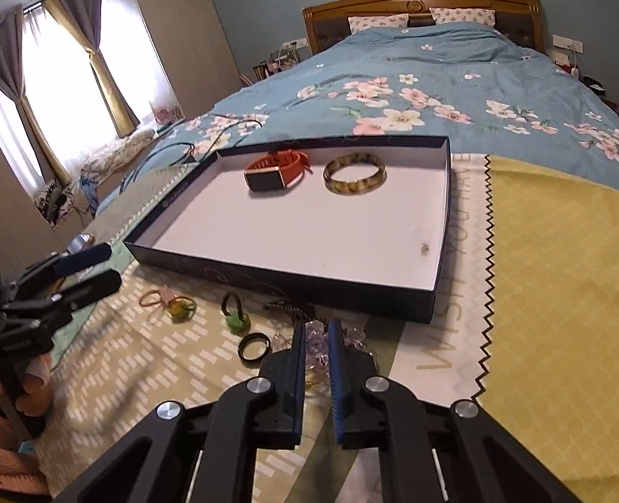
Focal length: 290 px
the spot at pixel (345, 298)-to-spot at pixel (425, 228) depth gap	4.2 cm
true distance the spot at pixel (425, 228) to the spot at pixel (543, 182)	13.7 cm
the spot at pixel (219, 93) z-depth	243.9 cm
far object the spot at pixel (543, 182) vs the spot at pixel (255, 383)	the spot at pixel (543, 182)
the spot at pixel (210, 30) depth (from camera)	210.1 cm
